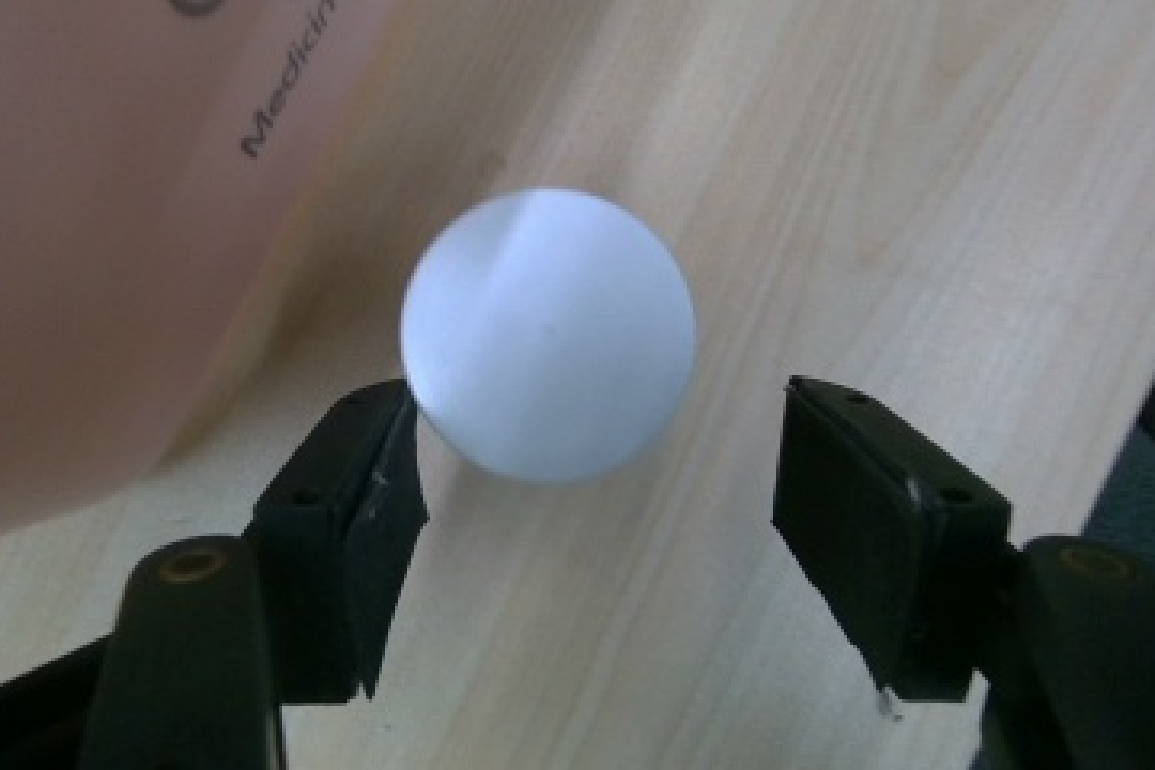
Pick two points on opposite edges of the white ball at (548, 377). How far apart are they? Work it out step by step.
True size ≈ 3.5 cm
Edge pixels: (548, 190), (548, 479)
Size in pixels = 479 − 190 = 289 px
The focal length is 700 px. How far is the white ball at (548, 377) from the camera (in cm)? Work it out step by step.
Depth = focal length × true size / size in pixels = 700 × 3.5 / 289 = 8.5 cm
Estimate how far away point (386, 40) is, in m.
0.15
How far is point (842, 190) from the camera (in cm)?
15.4
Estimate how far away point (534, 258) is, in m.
0.08
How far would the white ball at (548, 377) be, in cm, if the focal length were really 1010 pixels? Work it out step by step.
Depth = focal length × true size / size in pixels = 1010 × 3.5 / 289 = 12.2 cm
